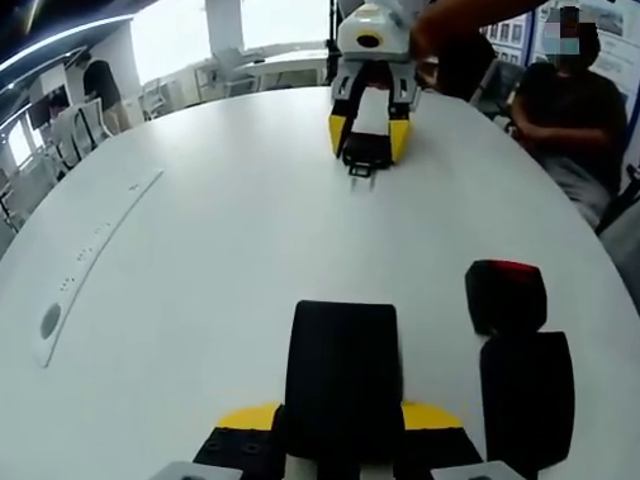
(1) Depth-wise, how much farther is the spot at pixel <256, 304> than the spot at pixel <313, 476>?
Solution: 7.1 cm.
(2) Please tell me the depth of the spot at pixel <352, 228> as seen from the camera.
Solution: 19.9 cm.
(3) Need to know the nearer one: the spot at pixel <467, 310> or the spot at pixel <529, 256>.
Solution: The spot at pixel <467, 310>.
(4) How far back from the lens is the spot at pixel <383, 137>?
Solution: 27.7 cm.
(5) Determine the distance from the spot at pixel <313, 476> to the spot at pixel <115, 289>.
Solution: 20.1 cm.
